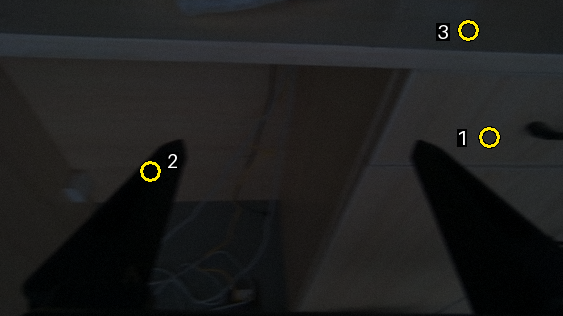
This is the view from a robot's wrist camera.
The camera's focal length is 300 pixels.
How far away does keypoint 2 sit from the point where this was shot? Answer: about 10.1 cm
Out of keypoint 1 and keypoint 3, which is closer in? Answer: keypoint 3
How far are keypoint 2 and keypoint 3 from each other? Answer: about 29.9 cm
